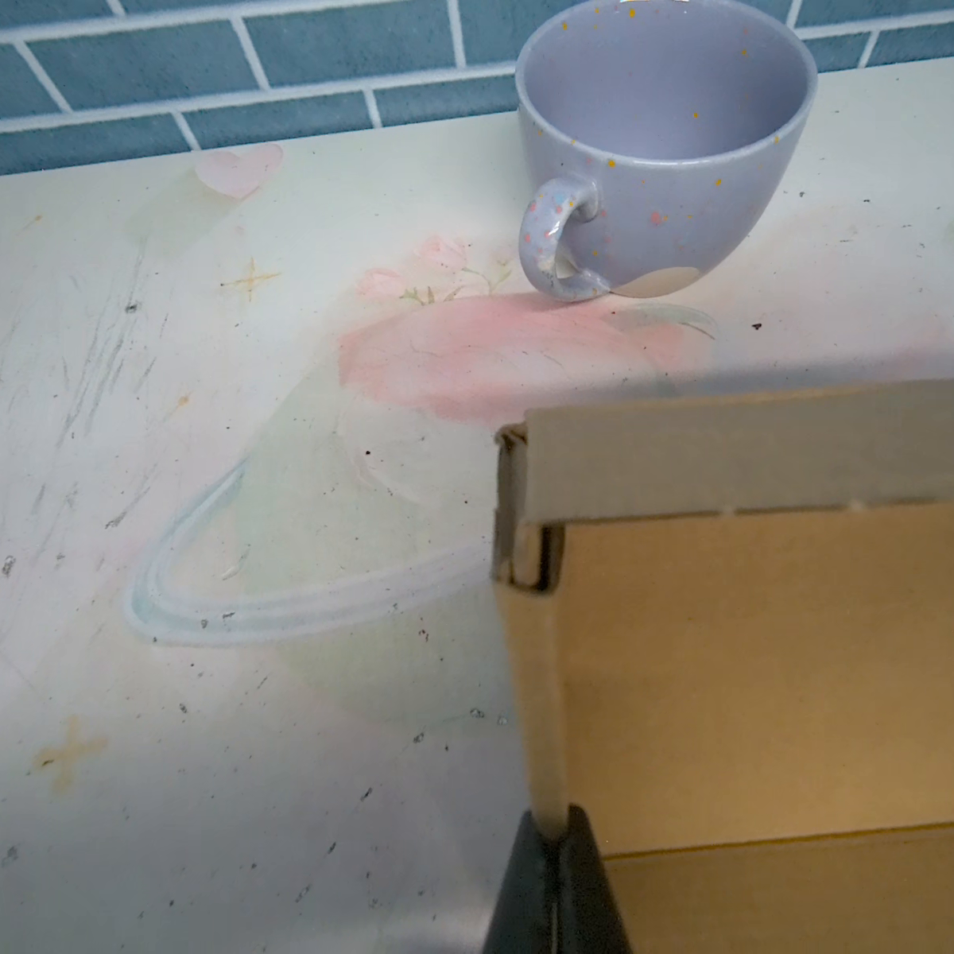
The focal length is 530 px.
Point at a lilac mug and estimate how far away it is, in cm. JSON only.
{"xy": [662, 91], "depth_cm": 26.2}
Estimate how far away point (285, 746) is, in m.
0.188
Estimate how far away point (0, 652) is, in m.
0.206
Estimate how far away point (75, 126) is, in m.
0.350
